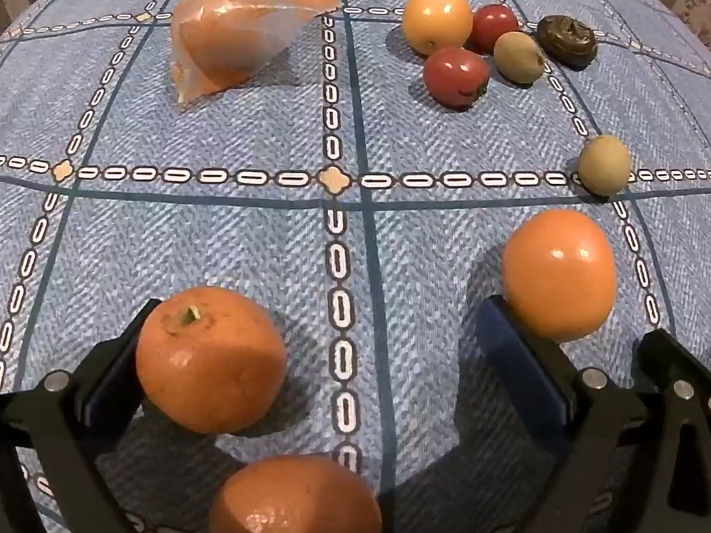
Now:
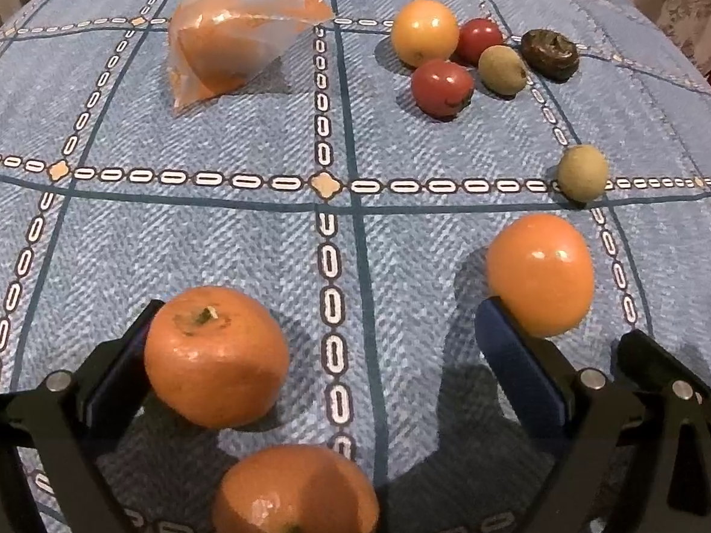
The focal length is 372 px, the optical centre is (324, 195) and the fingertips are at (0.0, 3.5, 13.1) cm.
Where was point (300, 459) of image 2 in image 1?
[298, 474]
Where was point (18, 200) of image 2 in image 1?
[22, 201]
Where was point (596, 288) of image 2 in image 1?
[618, 287]
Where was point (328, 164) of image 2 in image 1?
[337, 158]
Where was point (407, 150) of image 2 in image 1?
[420, 142]
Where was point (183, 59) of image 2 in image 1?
[185, 53]
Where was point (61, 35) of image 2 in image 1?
[66, 34]
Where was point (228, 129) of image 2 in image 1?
[233, 124]
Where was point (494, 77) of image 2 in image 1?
[510, 65]
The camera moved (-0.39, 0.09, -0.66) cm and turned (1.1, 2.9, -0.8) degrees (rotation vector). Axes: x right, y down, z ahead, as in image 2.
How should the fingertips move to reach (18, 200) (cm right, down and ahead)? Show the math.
Match in image 1: (22, 201)
Lens distortion: significant, but it mostly cancels in the depth
Corrected for the turn = (22, 201) rotated by (-1.1, -2.9, 0.8) degrees = (-11, 204)
Disparity in x = -11 - 18 = -29 px
Pixels from centre = -11 - 324 = -335 px
Depth = (focal length * move right - pixels from centre * move ahead) / disparity = (372 * (-0.39) - (-335) * (-0.66)) / (-29) = (-145.08 - 221.1) / (-29) = -366.18 / (-29) = 12.6 cm
Right of the camera: about -13.9 cm
Down from the camera: about 0.2 cm
From the fingertips = (right, down, depth) - fingertips = (-13.9, 0.2, 12.6) - (0.0, 3.5, 13.1) = (-13.9, -3.3, -0.5) cm
Is that point where the fingertips would close? no
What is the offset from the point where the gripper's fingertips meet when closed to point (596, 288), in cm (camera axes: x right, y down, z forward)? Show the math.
Match in image 1: (618, 287)
Lens distortion: too large to triangulate
Depth: about 12.0 cm
Right of the camera: about 11.2 cm
Down from the camera: about 3.9 cm
From the fingertips = (right, down, depth) - fingertips = (11.2, 3.9, 12.0) - (0.0, 3.5, 13.1) = (11.2, 0.4, -1.1) cm
Is that point where the fingertips would close? no
